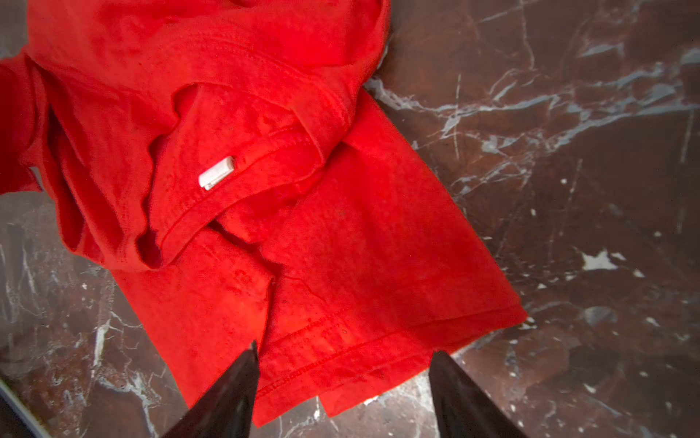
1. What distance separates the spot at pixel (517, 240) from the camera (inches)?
Seen from the camera, the spot at pixel (517, 240) lies at a depth of 4.8 in.
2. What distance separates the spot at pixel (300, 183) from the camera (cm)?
In camera coordinates, the spot at pixel (300, 183) has a depth of 15.2 cm.
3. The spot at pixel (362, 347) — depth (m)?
Relative to the camera, the spot at pixel (362, 347) sits at a depth of 0.137 m.
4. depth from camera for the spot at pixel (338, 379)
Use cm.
The z-distance from the camera to the spot at pixel (338, 379) is 14.2 cm.
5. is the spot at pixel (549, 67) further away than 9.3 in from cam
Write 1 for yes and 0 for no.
0
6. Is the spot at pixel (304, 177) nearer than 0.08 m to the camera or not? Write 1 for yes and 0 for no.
0
